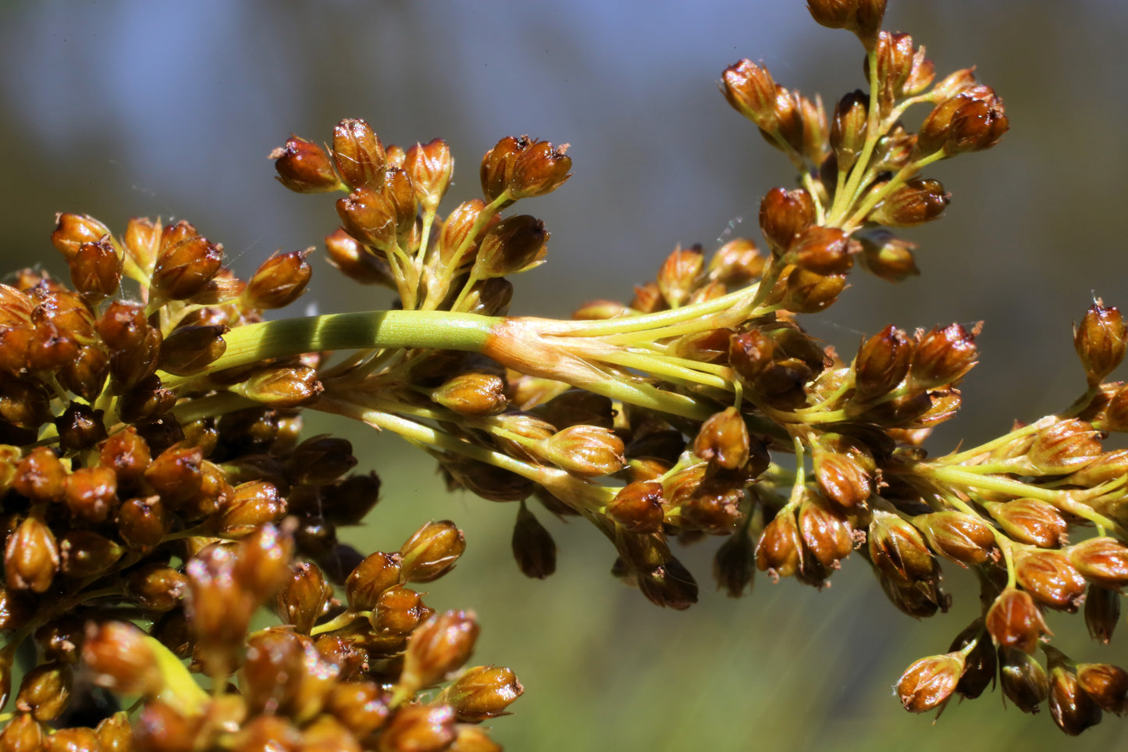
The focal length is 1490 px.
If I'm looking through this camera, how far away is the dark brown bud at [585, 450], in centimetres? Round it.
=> roughly 6 cm
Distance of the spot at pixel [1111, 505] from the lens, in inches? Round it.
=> roughly 2 in
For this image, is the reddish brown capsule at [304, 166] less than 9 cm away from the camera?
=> yes
